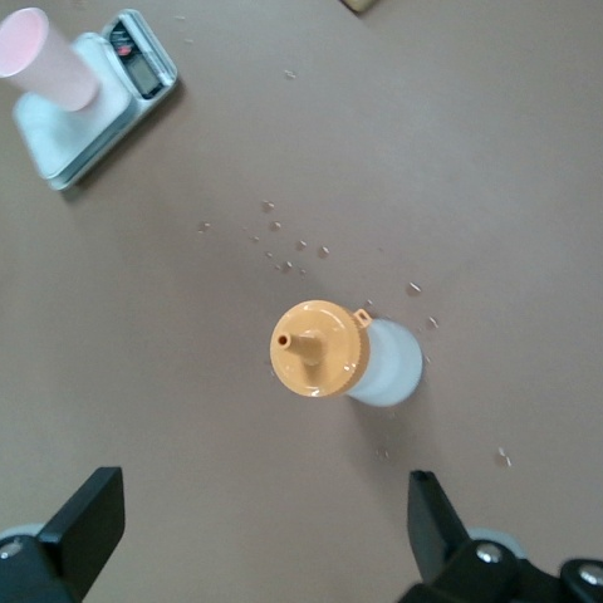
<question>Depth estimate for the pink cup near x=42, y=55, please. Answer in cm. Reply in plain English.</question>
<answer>The camera is separated from the pink cup near x=42, y=55 by 47.9 cm.</answer>
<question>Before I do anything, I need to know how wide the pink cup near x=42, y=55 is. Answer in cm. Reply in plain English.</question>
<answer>Measured across, the pink cup near x=42, y=55 comes to 7.1 cm.</answer>
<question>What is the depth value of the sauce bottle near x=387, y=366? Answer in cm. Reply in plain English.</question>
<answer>Measured from the camera, the sauce bottle near x=387, y=366 is 31.1 cm away.</answer>
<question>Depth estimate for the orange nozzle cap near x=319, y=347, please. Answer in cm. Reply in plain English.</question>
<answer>The depth at the orange nozzle cap near x=319, y=347 is 25.6 cm.</answer>
